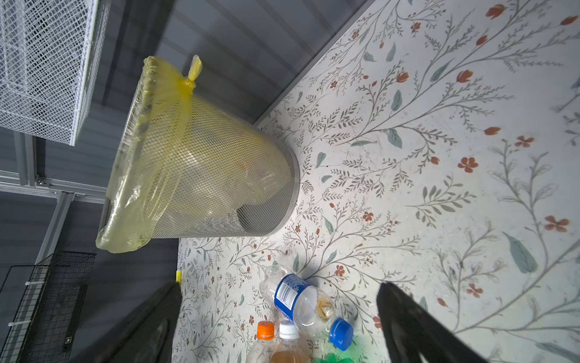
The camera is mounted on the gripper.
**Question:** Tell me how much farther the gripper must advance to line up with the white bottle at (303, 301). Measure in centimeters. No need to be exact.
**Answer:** 12 cm.

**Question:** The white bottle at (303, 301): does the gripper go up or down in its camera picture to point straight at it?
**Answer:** Down.

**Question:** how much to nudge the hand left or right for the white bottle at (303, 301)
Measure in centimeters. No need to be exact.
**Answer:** Right 3 cm.

